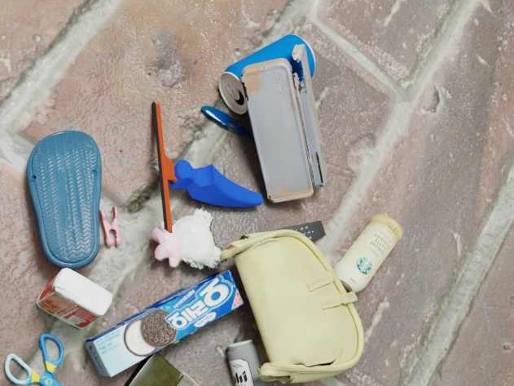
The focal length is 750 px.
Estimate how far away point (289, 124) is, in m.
1.088
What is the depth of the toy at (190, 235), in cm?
108.9
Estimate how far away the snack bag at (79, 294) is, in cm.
98.5
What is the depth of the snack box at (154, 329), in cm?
105.0
